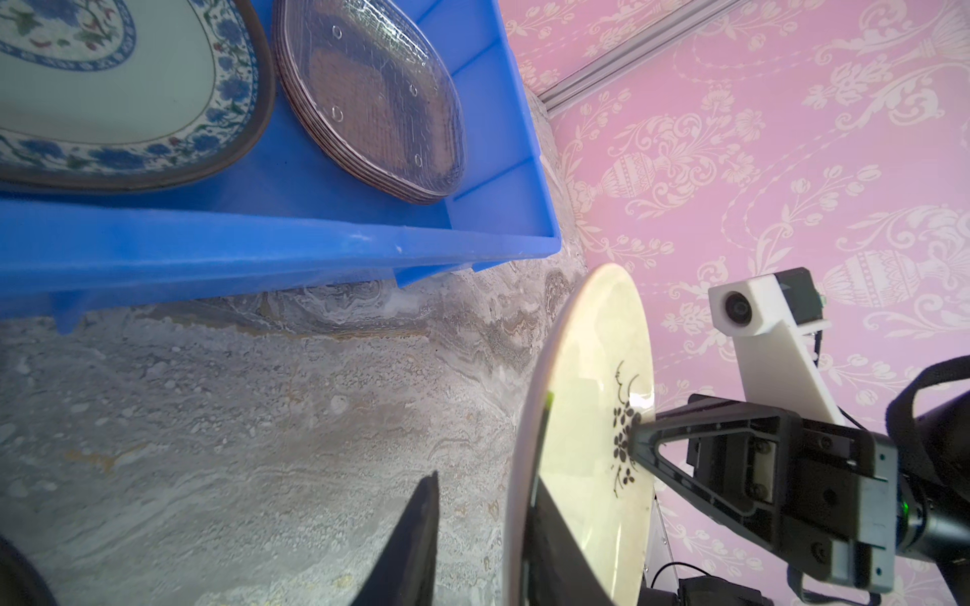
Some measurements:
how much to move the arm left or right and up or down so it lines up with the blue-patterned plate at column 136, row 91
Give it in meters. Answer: Approximately 0.136 m to the left and 0.096 m up.
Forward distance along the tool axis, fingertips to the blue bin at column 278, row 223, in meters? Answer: About 0.026 m, forward only.
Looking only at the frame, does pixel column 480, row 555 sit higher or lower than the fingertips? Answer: Pixel column 480, row 555 is lower in the frame.
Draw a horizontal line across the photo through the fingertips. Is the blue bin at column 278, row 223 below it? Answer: No.
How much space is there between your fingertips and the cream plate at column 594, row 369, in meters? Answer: The gap is 0.084 m.
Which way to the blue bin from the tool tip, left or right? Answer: Left, I think.
